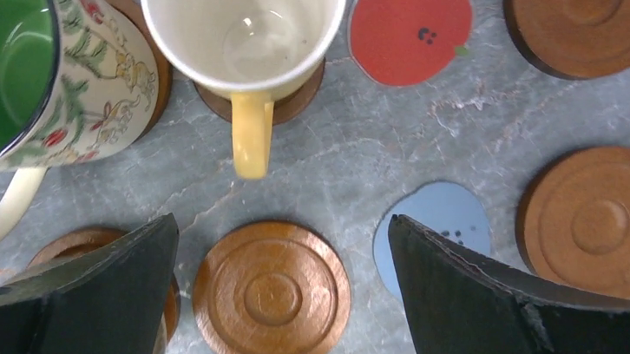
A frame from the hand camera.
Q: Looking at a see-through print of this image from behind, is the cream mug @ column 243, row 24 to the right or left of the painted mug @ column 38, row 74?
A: Left.
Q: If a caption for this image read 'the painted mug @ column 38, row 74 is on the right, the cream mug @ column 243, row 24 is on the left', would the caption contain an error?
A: Yes.
